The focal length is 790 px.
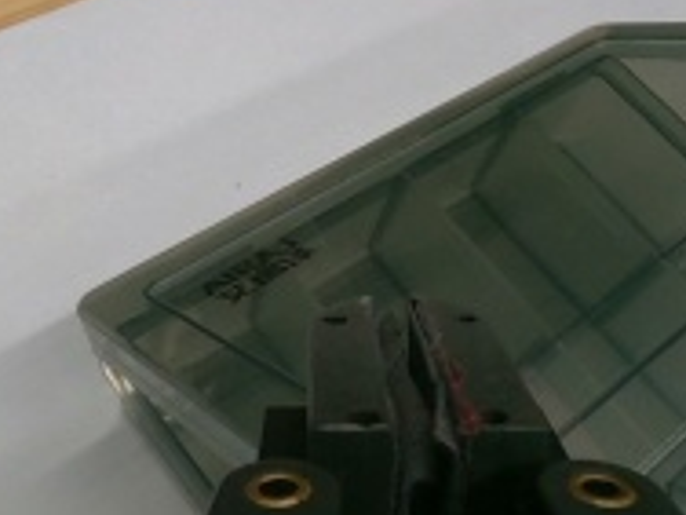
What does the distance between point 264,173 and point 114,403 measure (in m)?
0.096

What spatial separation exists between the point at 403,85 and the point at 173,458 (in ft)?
0.555

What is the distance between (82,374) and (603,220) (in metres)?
0.160

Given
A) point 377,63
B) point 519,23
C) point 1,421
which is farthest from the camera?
point 519,23

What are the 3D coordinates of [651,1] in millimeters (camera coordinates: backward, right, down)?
(-372, 138, -114)

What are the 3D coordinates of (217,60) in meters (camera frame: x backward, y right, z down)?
(-0.297, -0.047, -0.072)

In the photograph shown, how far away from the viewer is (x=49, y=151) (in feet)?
0.855

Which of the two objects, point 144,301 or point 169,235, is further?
point 169,235

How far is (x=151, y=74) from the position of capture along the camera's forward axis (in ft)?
0.940

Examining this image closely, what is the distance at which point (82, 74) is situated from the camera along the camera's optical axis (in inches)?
11.01

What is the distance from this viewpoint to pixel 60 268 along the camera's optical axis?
239 mm

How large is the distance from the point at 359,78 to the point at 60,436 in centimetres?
17.2

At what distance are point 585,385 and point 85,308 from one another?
127 millimetres

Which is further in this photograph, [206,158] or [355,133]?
[355,133]

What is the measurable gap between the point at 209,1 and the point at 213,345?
16.7 centimetres

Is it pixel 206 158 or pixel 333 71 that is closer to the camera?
pixel 206 158

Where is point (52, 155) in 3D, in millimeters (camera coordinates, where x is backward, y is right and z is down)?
(-260, -95, -33)

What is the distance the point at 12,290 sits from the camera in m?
0.232

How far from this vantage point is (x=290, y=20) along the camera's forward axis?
316 mm

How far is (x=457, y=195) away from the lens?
0.242 m

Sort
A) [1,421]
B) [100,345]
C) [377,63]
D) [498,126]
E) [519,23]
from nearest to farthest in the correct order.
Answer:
1. [100,345]
2. [1,421]
3. [498,126]
4. [377,63]
5. [519,23]

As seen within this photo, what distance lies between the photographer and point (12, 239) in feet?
0.790

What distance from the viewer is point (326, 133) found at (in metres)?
0.290
